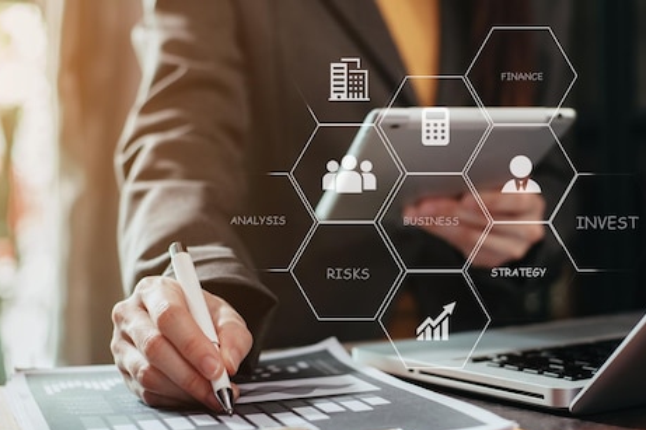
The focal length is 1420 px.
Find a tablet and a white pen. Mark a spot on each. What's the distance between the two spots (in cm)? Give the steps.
Tablet: pixel (436, 154), depth ≈ 111.5 cm
White pen: pixel (199, 314), depth ≈ 104.0 cm
Offset across the image ≈ 21.5 cm
Depth offset = 111.5 - 104.0 = 7.5 cm
Distance = sqrt(offset across the image^2 + depth offset^2) = sqrt(21.5^2 + 7.5^2) = 22.8 cm
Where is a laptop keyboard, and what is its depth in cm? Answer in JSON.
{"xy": [555, 360], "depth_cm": 110.8}
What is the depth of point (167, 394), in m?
1.01
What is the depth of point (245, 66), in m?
1.23
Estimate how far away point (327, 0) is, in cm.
117.5
